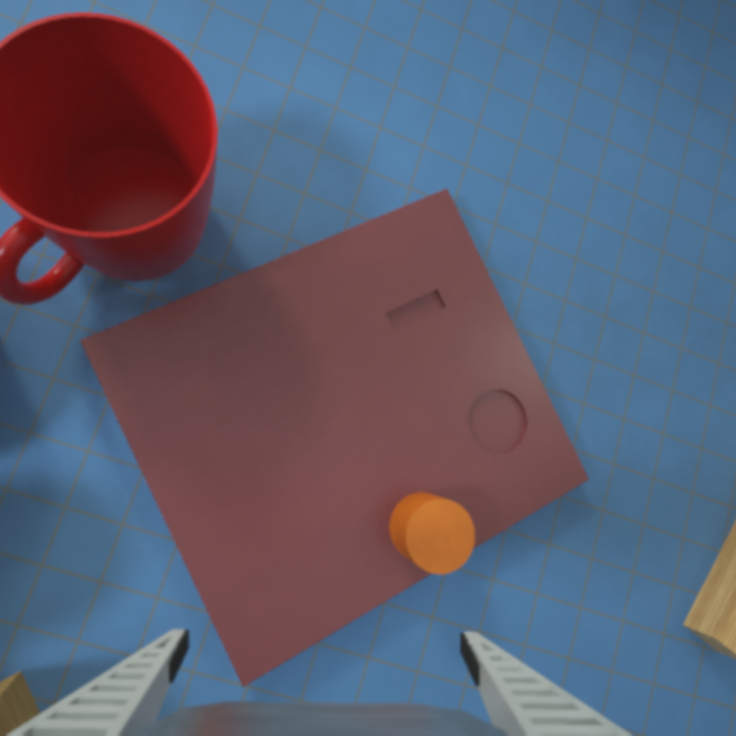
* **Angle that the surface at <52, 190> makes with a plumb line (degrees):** 8
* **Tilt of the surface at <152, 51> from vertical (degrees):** 1
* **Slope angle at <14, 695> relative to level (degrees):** 90
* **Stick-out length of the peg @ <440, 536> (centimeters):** 2.5
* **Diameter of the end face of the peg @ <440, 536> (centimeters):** 3.5
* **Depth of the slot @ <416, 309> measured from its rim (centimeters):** 0.4
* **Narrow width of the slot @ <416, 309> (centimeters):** 1.1
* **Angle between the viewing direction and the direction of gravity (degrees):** 17
